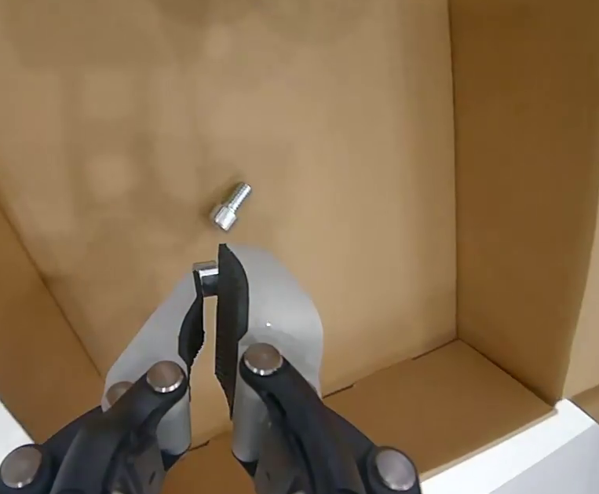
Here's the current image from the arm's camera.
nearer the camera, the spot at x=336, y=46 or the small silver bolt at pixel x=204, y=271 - The small silver bolt at pixel x=204, y=271
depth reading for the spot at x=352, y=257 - 20 centimeters
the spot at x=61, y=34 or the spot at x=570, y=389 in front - The spot at x=61, y=34
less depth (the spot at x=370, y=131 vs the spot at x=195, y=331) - The spot at x=195, y=331
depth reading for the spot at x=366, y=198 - 19 centimeters
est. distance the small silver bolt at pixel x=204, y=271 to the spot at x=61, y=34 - 10 centimeters
